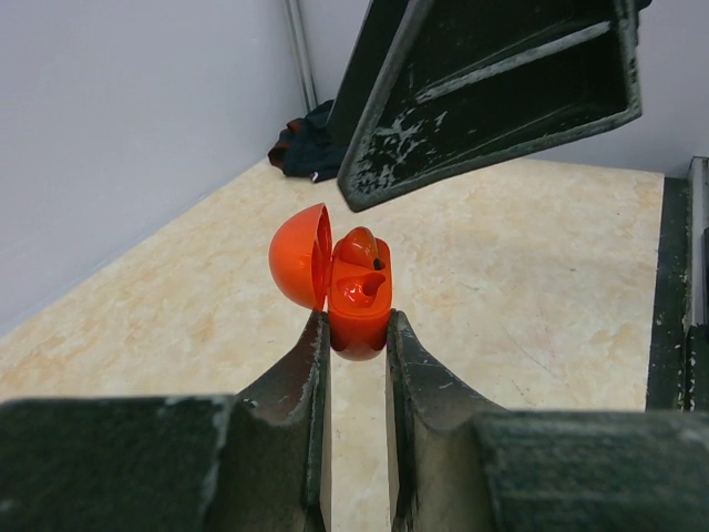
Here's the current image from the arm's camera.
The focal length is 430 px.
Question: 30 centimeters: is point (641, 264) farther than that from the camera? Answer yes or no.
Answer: Yes.

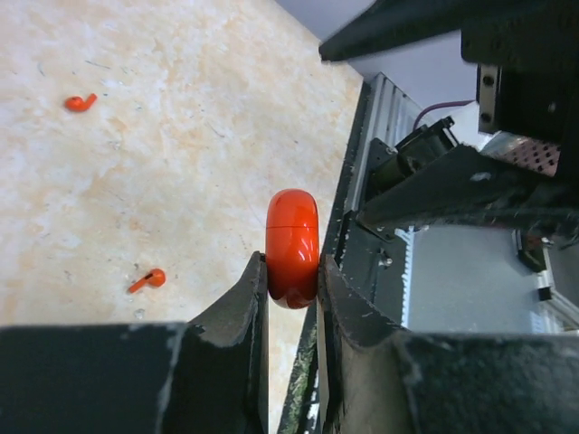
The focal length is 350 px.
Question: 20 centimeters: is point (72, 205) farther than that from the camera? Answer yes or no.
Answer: Yes.

